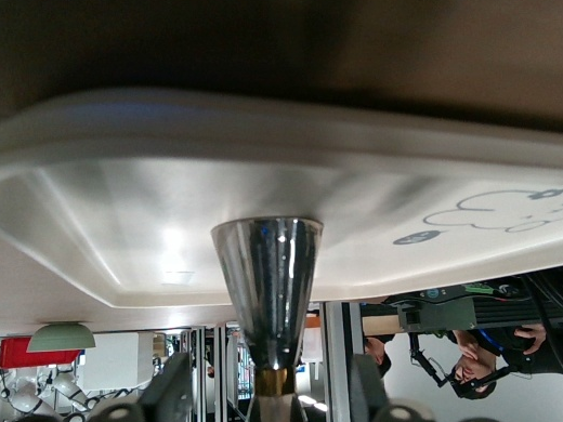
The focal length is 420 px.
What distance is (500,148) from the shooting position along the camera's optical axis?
3.07 inches

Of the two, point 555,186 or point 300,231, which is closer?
point 555,186

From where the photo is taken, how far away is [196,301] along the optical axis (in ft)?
1.13

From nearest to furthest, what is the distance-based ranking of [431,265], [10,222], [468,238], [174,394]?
1. [10,222]
2. [174,394]
3. [468,238]
4. [431,265]

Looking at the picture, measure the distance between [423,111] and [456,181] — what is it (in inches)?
1.59

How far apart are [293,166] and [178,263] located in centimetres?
15.7

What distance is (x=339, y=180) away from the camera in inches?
4.15

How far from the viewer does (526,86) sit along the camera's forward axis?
71 millimetres

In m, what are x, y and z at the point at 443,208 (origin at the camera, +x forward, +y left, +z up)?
(0.139, -0.054, 0.001)

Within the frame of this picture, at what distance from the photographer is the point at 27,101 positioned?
0.227 feet

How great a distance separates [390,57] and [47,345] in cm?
98.8

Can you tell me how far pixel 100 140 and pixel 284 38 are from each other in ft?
0.10

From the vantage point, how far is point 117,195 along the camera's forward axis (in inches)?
4.06

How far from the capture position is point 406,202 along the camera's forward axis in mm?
129

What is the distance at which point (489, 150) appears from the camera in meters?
0.08

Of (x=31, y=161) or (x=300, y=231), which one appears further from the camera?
(x=300, y=231)

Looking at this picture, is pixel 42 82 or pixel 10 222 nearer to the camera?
pixel 42 82

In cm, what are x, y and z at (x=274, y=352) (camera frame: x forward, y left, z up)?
(13.5, 0.2, -4.6)

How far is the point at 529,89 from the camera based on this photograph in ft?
0.24

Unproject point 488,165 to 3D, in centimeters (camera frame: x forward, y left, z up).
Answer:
(7.7, -3.9, 0.9)

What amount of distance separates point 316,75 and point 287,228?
75 millimetres

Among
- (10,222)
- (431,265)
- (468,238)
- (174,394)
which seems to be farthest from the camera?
(431,265)
